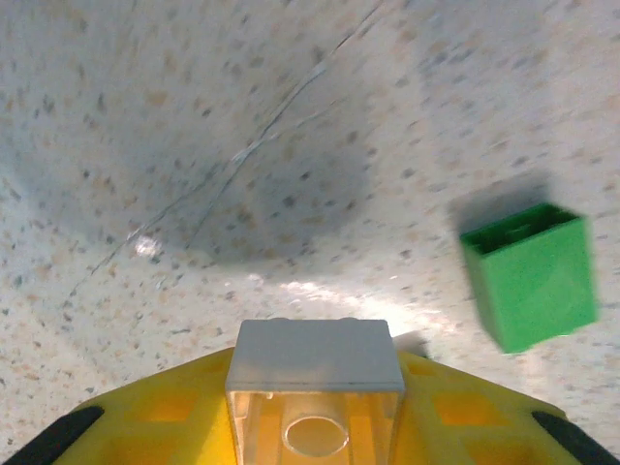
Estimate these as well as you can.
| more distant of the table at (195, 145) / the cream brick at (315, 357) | The table. |
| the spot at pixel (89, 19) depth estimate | 9.2 centimeters. |
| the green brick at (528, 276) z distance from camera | 11.1 centimeters. |
